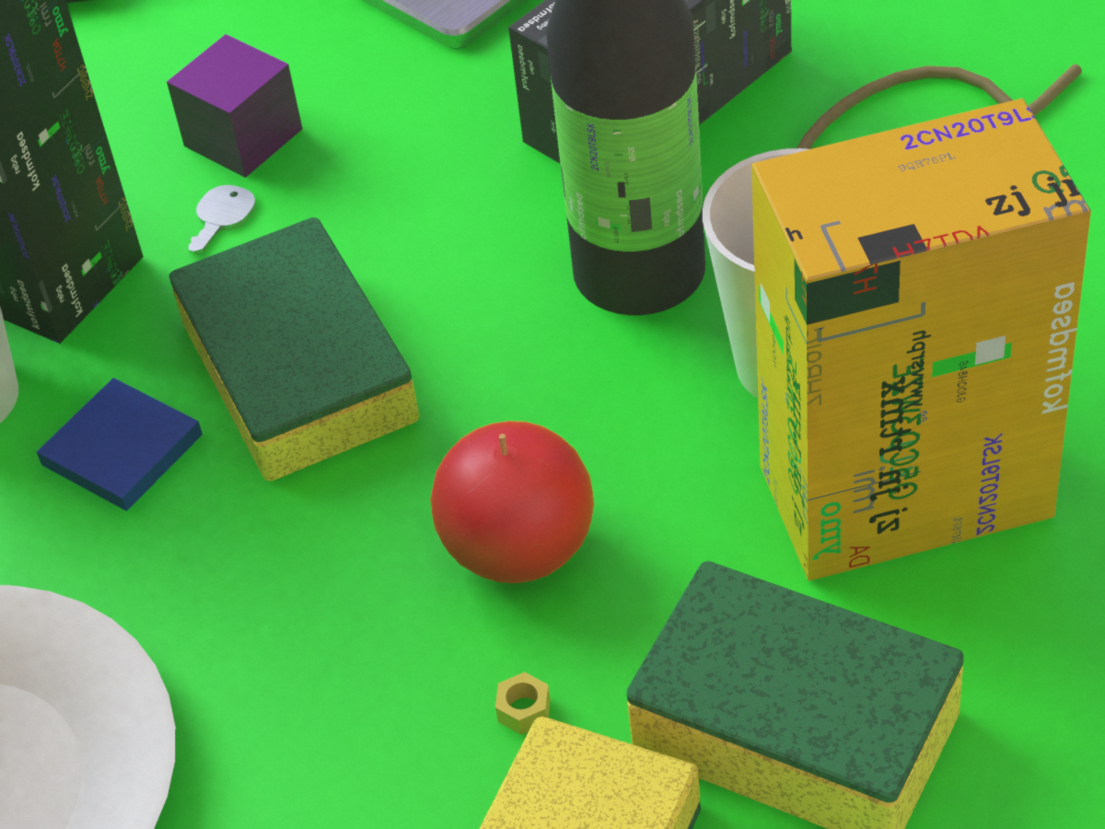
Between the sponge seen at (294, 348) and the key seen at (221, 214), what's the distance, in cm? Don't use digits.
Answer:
Thirteen centimetres.
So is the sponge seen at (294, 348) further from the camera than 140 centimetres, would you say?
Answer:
No.
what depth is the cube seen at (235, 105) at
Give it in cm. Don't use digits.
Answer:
One hundred nine centimetres.
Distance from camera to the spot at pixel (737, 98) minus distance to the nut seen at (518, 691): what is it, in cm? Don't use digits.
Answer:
Twenty-two centimetres.
